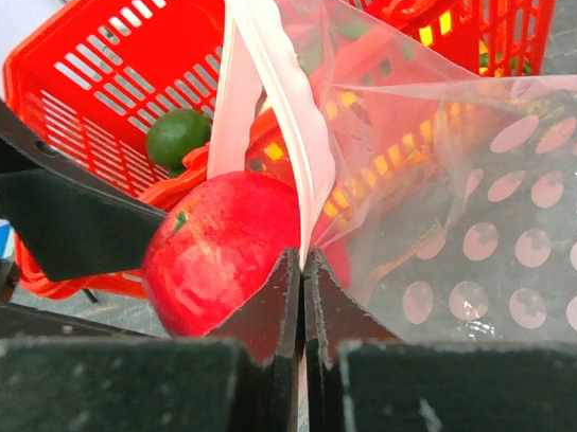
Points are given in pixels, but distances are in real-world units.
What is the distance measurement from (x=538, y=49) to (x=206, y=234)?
345 mm

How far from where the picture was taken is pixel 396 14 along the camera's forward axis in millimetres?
254

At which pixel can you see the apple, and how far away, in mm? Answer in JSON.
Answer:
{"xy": [220, 246], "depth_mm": 154}

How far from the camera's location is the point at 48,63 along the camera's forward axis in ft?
1.592

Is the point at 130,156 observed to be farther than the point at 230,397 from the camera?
Yes

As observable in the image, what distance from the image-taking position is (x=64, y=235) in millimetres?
200

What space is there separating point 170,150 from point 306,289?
0.468 metres

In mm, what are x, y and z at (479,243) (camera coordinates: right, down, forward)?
(158, 22, 372)

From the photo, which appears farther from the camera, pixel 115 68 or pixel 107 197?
pixel 115 68

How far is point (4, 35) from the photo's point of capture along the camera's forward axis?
817 millimetres

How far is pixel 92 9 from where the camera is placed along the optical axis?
1.530 ft

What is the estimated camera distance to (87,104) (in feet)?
1.700

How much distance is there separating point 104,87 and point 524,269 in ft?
1.546

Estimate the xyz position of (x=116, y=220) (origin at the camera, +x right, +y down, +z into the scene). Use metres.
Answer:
(-0.073, 0.002, 0.198)

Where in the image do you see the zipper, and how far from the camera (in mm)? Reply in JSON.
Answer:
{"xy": [267, 66], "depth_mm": 125}

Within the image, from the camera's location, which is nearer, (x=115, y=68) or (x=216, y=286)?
(x=216, y=286)

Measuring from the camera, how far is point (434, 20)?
0.275 metres

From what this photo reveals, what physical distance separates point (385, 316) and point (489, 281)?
0.092m

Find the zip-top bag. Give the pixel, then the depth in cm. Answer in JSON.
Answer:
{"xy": [519, 225], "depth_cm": 37.4}

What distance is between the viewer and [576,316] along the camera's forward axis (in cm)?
34.7
